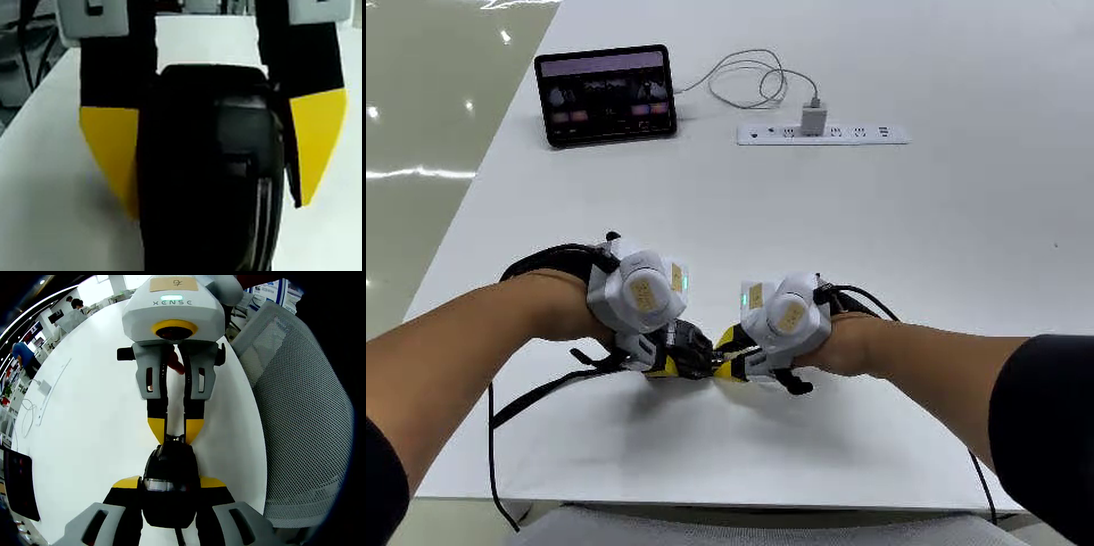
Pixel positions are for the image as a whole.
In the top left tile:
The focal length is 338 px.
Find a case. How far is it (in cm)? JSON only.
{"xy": [215, 189], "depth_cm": 9.5}
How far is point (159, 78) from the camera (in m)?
0.11
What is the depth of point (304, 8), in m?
0.09
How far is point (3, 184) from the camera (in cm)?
18.9
